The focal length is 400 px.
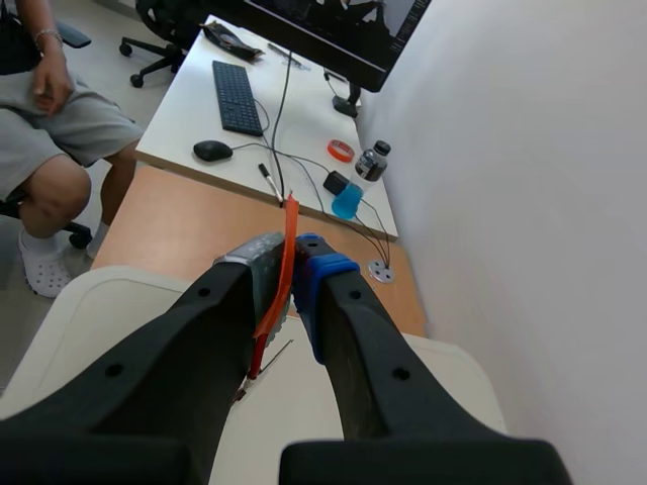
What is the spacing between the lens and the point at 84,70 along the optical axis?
2100 millimetres

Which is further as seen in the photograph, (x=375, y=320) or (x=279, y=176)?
(x=279, y=176)

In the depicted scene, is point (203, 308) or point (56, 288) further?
point (56, 288)

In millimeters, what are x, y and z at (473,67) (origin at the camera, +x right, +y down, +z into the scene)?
(366, -439, 996)

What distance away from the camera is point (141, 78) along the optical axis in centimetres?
219.4

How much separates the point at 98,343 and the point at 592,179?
72.2cm

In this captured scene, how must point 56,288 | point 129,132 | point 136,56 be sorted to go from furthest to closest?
point 136,56
point 56,288
point 129,132

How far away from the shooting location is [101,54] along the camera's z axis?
2.275 m

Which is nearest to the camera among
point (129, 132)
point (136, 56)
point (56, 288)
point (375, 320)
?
point (375, 320)

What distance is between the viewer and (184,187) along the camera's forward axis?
864mm

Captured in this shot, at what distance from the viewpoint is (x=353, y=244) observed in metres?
0.995

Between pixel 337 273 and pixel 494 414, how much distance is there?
1.712ft

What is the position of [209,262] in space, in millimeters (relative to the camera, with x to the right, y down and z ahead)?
(-227, 42, 753)

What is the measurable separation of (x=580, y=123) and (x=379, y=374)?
77.7 centimetres

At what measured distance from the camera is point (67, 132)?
942 mm

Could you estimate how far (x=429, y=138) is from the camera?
110.8 centimetres

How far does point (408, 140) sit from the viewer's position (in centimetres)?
121.0

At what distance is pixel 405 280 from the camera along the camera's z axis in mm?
987

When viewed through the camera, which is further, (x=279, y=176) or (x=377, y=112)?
(x=377, y=112)

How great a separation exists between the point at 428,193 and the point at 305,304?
0.987 meters

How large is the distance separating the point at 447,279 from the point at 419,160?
1.281 ft

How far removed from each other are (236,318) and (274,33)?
1.291 m

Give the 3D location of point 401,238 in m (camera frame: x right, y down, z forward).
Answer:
(0.203, -0.003, 1.114)
